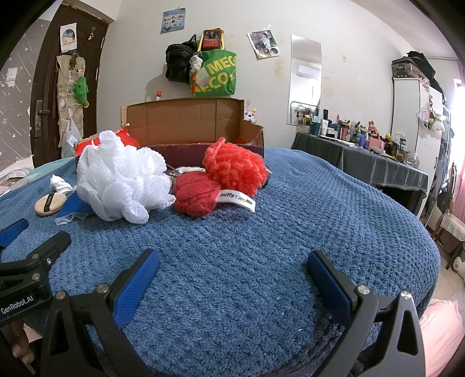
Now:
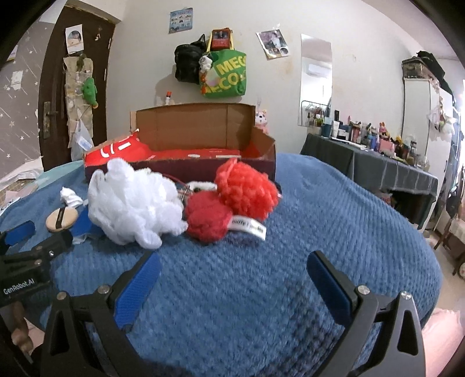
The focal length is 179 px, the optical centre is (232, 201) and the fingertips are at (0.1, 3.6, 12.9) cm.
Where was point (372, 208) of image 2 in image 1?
[362, 192]
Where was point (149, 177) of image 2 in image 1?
[138, 150]
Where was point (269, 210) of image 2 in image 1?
[258, 186]
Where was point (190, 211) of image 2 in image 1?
[178, 188]
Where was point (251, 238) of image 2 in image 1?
[240, 213]
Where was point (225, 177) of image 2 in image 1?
[213, 153]
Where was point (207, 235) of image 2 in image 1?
[195, 207]
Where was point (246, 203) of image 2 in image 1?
[234, 177]
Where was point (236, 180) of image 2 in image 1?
[224, 156]
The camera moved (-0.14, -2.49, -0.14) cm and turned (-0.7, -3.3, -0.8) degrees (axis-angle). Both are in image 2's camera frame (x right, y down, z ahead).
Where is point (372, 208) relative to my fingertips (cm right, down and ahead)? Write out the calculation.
Same point in image 1: (362, 192)
Lens distortion: too large to triangulate
Depth: about 21.2 cm
Right of the camera: about 21.3 cm
Down from the camera: about 1.0 cm
From the fingertips = (right, down, depth) - fingertips = (21.3, 1.0, 21.2) - (0.1, 3.6, 12.9) = (21.2, -2.6, 8.3) cm
If I closed now, would that point be between the fingertips? no
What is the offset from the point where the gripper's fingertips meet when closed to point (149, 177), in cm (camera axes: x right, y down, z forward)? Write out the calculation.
Same point in image 1: (138, 150)
Lens distortion: too large to triangulate
Depth: about 13.4 cm
Right of the camera: about -6.9 cm
Down from the camera: about -2.0 cm
From the fingertips = (right, down, depth) - fingertips = (-6.9, -2.0, 13.4) - (0.1, 3.6, 12.9) = (-7.0, -5.6, 0.5) cm
If I closed now, would that point be between the fingertips? no
